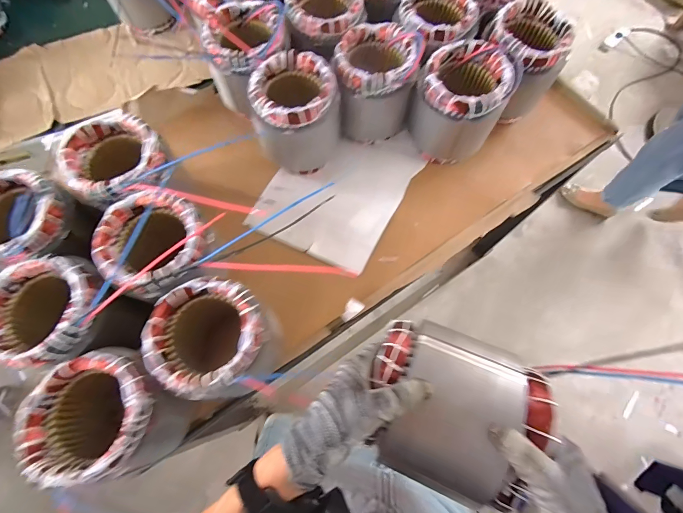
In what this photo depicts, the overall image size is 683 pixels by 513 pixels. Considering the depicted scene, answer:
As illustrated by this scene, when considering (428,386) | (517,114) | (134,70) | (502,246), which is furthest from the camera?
(502,246)

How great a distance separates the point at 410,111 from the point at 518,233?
3.708ft

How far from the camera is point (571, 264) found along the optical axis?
1414 mm

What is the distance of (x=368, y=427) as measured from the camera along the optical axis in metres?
0.27

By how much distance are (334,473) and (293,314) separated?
0.942 feet

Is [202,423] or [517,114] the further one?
[517,114]

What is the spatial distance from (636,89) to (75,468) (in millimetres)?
2389

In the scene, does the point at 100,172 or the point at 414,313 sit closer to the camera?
the point at 100,172

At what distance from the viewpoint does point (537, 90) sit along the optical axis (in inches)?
25.57

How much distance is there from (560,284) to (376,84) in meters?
1.29

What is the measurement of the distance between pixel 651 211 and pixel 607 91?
0.68 meters

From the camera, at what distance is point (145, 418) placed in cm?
38.2

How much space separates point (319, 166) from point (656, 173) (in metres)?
1.28

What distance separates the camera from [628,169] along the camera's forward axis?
1.29m

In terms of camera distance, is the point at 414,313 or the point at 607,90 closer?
the point at 414,313

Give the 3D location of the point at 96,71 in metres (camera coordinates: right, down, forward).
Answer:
(-0.630, -0.472, 0.862)

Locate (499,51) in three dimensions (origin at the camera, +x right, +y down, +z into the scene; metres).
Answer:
(0.266, -0.342, 0.576)

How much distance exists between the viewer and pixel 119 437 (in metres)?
0.36

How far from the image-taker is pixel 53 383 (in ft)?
1.27

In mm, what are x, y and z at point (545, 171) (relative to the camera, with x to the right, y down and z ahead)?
(402, -165, 669)

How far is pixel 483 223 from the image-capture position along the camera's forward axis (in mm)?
621

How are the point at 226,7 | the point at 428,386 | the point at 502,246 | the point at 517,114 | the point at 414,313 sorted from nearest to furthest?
the point at 428,386 < the point at 226,7 < the point at 517,114 < the point at 414,313 < the point at 502,246

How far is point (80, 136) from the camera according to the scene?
51.4 centimetres
